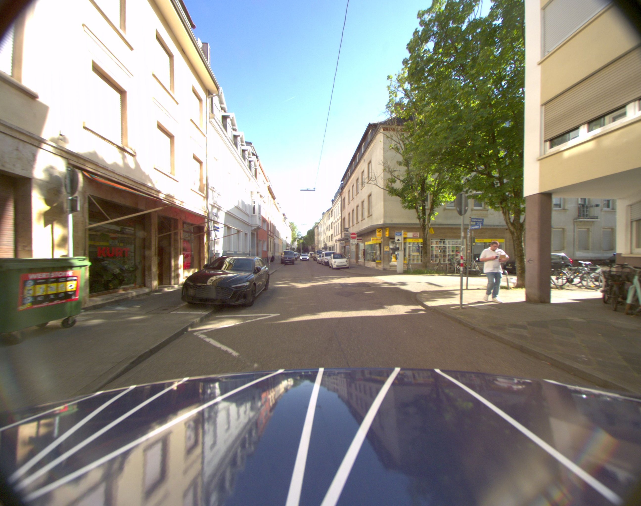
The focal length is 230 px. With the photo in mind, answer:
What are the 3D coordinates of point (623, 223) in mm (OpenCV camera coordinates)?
(8906, -940, 6647)

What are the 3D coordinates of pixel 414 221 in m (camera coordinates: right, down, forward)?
(7.66, -2.85, 18.56)

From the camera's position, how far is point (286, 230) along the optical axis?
234 feet

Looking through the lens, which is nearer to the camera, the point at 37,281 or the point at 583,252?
the point at 37,281

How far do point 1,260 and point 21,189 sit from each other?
1372mm

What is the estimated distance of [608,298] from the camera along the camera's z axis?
5.84 m

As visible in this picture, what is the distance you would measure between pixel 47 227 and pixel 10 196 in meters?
0.70

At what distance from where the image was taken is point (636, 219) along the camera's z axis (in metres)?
6.31

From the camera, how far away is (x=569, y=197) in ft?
19.7

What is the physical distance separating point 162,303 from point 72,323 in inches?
111

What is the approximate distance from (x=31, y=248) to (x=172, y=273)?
16.5ft

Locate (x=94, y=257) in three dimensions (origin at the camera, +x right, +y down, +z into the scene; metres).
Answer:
(-6.72, 0.06, 6.64)

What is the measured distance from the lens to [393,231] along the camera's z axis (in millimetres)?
18399

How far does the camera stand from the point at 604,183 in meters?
4.85

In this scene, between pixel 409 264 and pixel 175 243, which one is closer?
pixel 175 243

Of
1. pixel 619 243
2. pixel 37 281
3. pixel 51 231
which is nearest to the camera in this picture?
pixel 37 281

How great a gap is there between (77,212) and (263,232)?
2456 cm

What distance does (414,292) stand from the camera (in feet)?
32.1

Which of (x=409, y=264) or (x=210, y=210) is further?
(x=409, y=264)

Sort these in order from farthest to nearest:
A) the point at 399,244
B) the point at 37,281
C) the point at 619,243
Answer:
the point at 399,244
the point at 619,243
the point at 37,281

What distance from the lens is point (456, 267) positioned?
15.6 metres

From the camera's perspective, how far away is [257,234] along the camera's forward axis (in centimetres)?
2514

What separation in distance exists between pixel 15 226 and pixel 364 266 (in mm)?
22143
